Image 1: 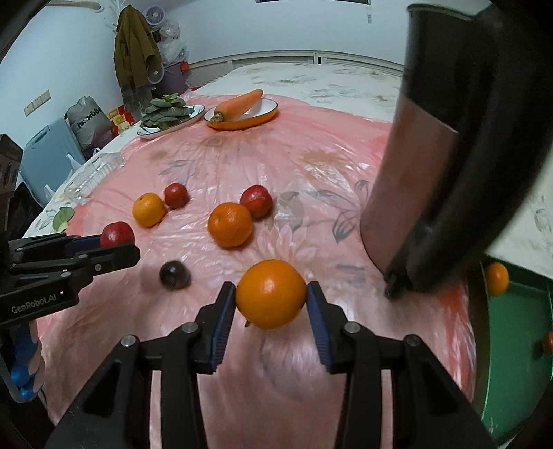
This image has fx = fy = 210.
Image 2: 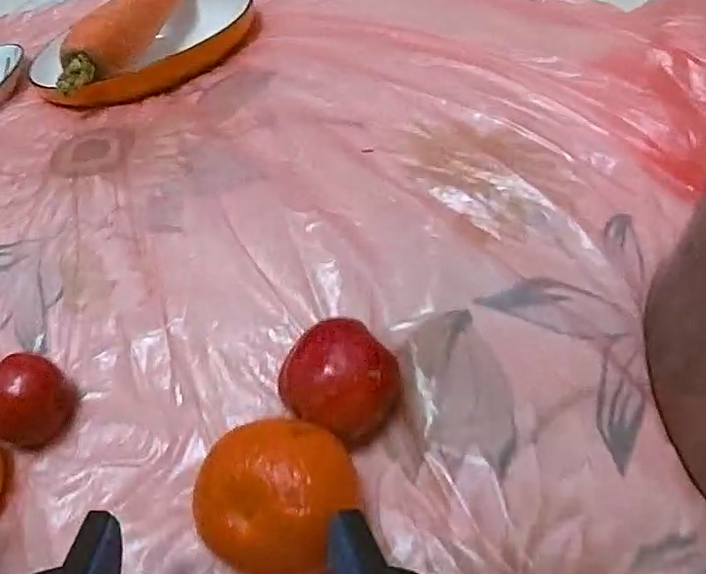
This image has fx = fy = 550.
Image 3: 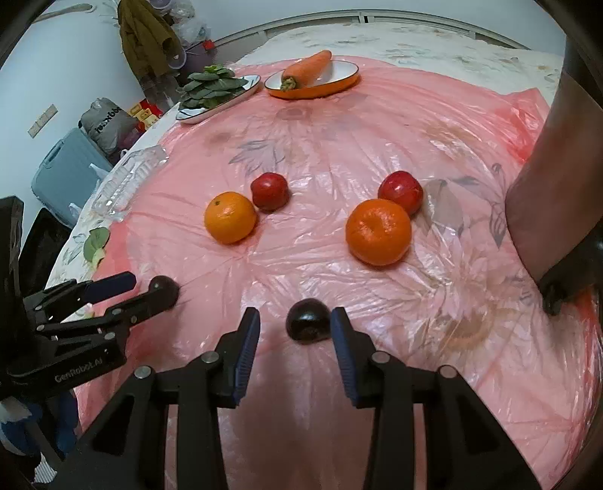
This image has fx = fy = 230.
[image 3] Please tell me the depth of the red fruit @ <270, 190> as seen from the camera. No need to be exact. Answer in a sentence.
From where the picture was taken, the red fruit @ <270, 190> is about 0.18 m away.
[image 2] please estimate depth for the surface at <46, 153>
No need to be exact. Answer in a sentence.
The depth of the surface at <46, 153> is 0.27 m.
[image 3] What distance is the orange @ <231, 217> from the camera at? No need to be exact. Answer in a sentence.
The orange @ <231, 217> sits 0.18 m from the camera.
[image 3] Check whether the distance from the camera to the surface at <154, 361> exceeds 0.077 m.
yes
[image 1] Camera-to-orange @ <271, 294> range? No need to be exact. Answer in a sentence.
Seen from the camera, the orange @ <271, 294> lies at a depth of 0.10 m.
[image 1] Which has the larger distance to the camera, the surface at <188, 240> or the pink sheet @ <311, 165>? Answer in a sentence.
Between the surface at <188, 240> and the pink sheet @ <311, 165>, the more distant from the lens is the pink sheet @ <311, 165>.
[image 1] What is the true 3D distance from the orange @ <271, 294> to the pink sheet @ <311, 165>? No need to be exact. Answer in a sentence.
Measured in 3D, the distance from the orange @ <271, 294> to the pink sheet @ <311, 165> is 0.22 m.
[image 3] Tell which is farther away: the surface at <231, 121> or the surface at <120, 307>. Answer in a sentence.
Of the surface at <231, 121> and the surface at <120, 307>, the one with the larger depth is the surface at <231, 121>.
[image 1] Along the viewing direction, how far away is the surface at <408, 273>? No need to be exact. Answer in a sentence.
The estimated depth of the surface at <408, 273> from the camera is 0.16 m.
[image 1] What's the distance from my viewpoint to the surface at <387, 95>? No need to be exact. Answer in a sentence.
The camera sees the surface at <387, 95> at a depth of 0.56 m.
